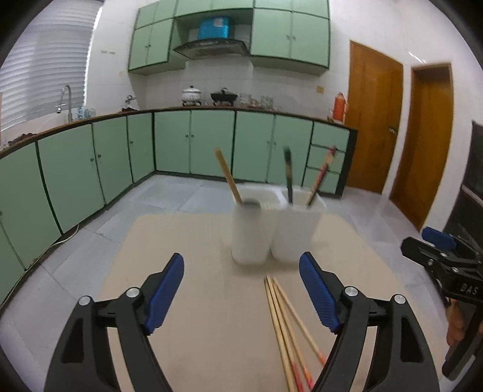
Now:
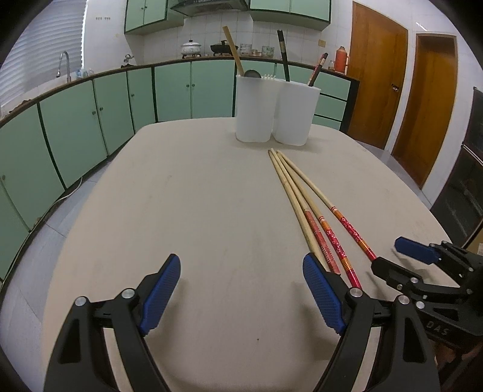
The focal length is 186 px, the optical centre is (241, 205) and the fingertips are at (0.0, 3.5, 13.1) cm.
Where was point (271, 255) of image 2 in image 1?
out of view
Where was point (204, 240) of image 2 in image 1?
out of view
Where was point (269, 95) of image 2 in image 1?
[267, 224]
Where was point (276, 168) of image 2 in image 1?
[270, 307]
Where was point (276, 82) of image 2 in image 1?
[275, 211]
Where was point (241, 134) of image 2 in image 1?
[236, 256]
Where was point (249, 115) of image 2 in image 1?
[246, 239]
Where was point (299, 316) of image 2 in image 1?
out of view
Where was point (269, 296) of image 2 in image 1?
out of view
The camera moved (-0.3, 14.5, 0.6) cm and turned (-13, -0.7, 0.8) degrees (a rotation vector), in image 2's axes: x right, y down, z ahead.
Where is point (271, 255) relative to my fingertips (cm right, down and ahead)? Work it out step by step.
Match in image 1: out of view, so can't triangulate
Depth by eye ≈ 15.3 cm
Right of the camera ≈ 2.6 cm
Down from the camera ≈ 4.3 cm
Offset = (right, down, depth) - fingertips = (2.6, 4.3, 15.3) - (0.0, 3.5, 13.1) = (2.6, 0.8, 2.2) cm
Would the fingertips close on that exact spot? no
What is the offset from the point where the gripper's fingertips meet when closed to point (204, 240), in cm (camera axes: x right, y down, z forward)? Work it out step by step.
Match in image 1: out of view, so can't triangulate
Depth by eye ≈ 16.0 cm
Right of the camera = (x - centre x) * depth / focal length = (204 - 241) * 16.0 / 186 = -3.2 cm
Down from the camera = (y - centre y) * depth / focal length = (240 - 205) * 16.0 / 186 = 3.0 cm
Offset = (right, down, depth) - fingertips = (-3.2, 3.0, 16.0) - (0.0, 3.5, 13.1) = (-3.2, -0.5, 2.9) cm
Would the fingertips close on that exact spot? no
